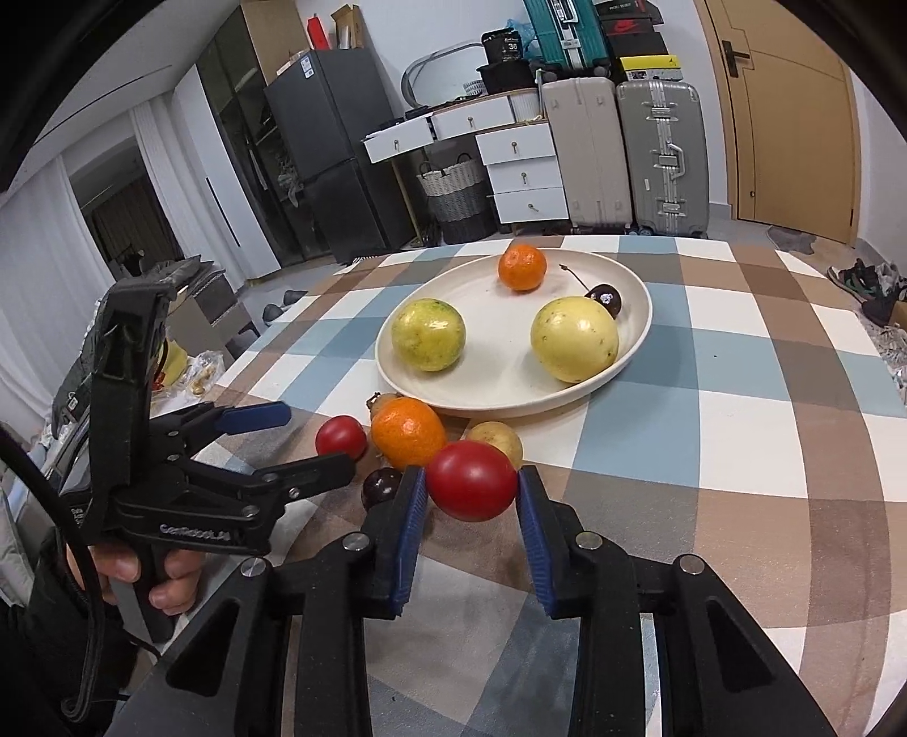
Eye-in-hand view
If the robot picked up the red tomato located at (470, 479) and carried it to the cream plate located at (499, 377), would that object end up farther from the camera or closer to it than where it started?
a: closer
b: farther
b
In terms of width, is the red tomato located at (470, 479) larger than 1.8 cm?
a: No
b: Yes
b
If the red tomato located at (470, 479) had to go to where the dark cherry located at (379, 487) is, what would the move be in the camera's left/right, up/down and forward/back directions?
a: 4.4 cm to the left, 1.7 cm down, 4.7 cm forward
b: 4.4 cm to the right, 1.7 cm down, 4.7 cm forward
a
